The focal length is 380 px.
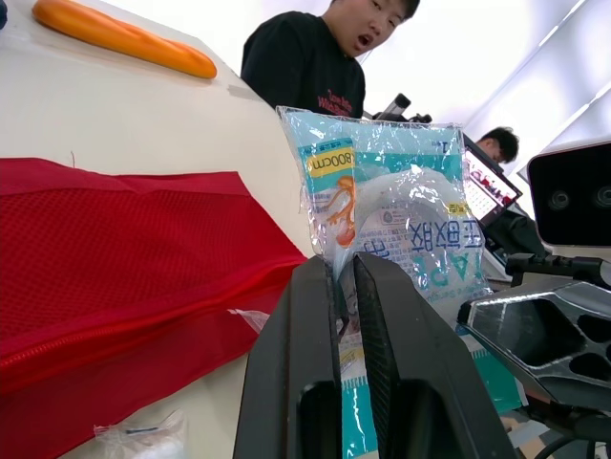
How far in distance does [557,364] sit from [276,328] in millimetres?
76

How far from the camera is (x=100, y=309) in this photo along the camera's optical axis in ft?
0.61

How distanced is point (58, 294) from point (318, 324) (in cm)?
16.7

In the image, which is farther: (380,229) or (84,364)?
(84,364)

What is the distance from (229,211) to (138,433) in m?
0.20

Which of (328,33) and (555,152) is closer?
(555,152)

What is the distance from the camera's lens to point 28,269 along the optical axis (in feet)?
0.59

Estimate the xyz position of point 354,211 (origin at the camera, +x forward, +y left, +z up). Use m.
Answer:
(0.110, -0.014, 0.005)

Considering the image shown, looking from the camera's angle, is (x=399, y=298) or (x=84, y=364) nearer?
(x=399, y=298)

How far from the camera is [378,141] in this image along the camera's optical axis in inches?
4.62

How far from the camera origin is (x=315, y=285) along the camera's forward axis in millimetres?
80

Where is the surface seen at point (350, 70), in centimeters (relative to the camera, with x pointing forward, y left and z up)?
(98.6, -11.7, 42.4)

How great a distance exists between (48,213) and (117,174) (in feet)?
0.27

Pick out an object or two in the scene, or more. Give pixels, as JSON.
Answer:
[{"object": "clear plastic packet", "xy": [400, 214]}]

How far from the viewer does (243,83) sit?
791 mm

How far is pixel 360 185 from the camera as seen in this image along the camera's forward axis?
0.11m

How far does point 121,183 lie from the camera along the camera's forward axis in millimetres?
269

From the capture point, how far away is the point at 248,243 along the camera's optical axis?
1.044 ft
